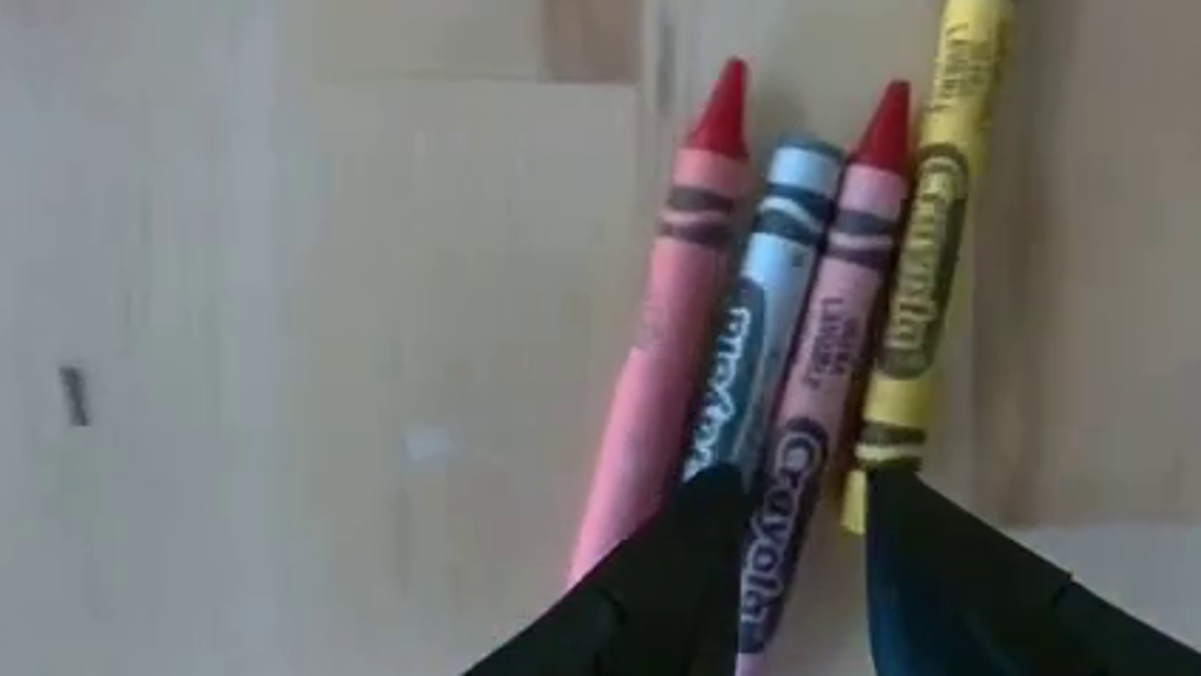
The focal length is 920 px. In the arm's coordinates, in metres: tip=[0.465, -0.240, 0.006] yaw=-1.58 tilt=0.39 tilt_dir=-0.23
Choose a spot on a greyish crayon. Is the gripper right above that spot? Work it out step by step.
Greyish crayon: at (759, 319)
Going straight down, the gripper lands at: (805, 511)
Offset right in the picture ≈ -0.006 m
Offset up in the picture ≈ 0.024 m
Picture right, in the arm's axes = (cos(yaw), sin(yaw)) = (cos(-1.58), sin(-1.58)) = (-0.009, -1.000)
Picture up, in the arm's axes = (-sin(yaw), cos(yaw)) = (1.000, -0.009)
Move = offset right × picture right + offset up × picture up = -0.006 × (-0.009, -1.000) + 0.024 × (1.000, -0.009) = (0.024, 0.006) m
New position = tip + move = (0.465, -0.240) + (0.024, 0.006) = (0.489, -0.234) m
Length of the move = √(0.024² + 0.006²) = 0.025 m
Lined up (within 0.02 m)? 0.025 ≥ 0.02, so no
